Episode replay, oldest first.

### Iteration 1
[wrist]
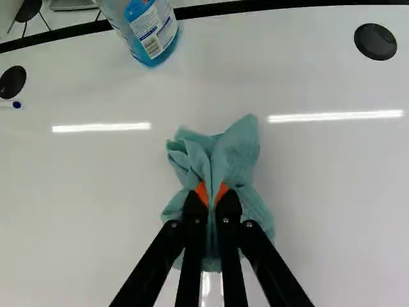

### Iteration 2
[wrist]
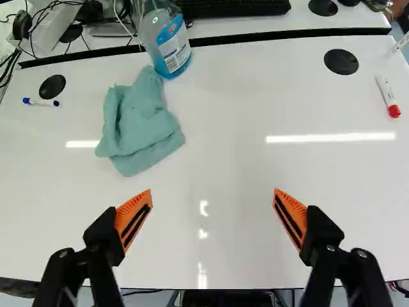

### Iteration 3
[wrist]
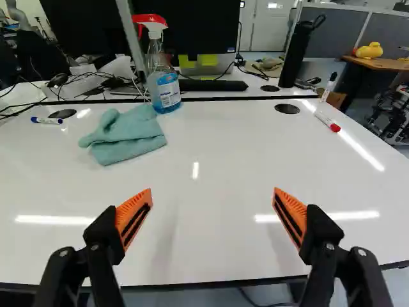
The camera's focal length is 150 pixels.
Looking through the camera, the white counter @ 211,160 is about 35.7 cm away.
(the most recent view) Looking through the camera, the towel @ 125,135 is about 36.4 cm away.
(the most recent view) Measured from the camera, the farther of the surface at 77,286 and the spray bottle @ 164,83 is the spray bottle @ 164,83.
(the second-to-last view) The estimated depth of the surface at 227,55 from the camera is 43.4 cm.
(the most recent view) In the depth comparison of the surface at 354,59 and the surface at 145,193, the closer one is the surface at 145,193.
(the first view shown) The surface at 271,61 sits 30.7 cm from the camera.
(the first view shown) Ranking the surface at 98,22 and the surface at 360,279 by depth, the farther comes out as the surface at 98,22.
